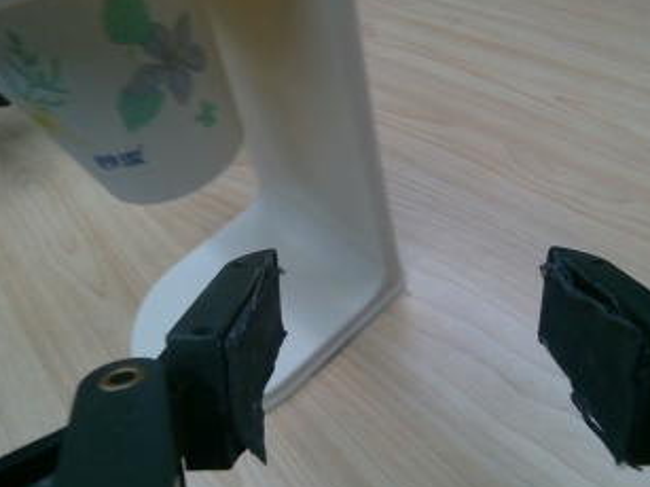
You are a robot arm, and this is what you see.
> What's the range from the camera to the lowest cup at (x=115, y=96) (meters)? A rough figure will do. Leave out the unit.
0.15
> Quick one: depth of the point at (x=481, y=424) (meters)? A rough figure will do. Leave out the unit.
0.18
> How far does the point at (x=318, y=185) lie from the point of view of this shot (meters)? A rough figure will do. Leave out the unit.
0.20
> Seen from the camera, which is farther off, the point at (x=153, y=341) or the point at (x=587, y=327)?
point at (x=153, y=341)
